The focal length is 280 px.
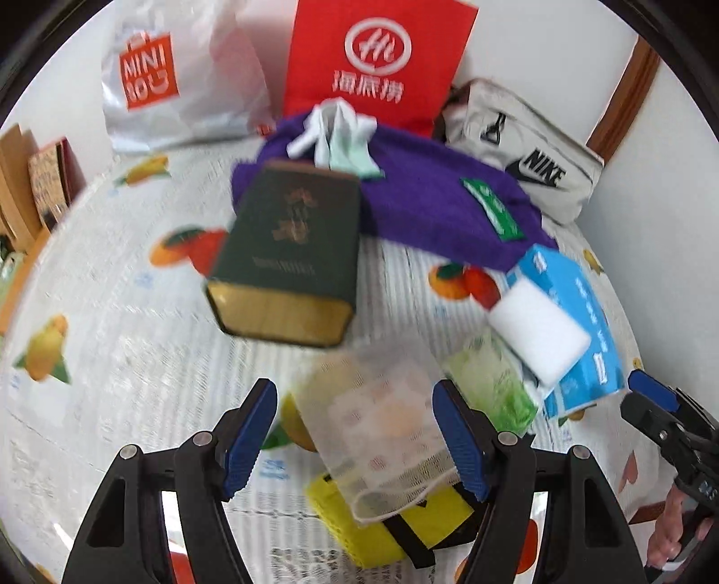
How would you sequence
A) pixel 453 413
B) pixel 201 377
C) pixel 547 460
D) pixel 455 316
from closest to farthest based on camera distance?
1. pixel 547 460
2. pixel 453 413
3. pixel 201 377
4. pixel 455 316

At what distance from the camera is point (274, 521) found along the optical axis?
0.384 feet

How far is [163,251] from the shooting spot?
7.47 inches

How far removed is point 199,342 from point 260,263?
3.11 inches

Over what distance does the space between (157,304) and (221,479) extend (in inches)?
6.34

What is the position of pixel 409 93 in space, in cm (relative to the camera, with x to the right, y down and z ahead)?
(7.5, -30.3, 28.8)

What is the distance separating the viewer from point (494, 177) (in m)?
0.36

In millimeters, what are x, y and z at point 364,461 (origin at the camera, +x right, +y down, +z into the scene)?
(5, 78, 129)

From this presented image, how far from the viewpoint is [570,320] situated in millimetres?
155

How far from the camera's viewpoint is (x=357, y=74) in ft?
0.88

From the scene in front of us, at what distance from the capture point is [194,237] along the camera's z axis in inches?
8.03

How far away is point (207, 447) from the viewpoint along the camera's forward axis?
0.07m

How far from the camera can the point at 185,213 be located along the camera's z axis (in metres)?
0.22

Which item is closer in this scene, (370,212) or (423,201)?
(370,212)

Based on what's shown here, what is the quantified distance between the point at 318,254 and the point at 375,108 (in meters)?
0.31

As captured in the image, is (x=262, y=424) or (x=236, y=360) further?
(x=236, y=360)

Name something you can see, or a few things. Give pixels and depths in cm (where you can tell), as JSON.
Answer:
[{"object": "dark green box", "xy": [287, 256], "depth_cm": 13.5}, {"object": "white mesh pouch", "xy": [382, 431]}]

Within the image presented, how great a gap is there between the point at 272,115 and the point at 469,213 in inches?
12.66
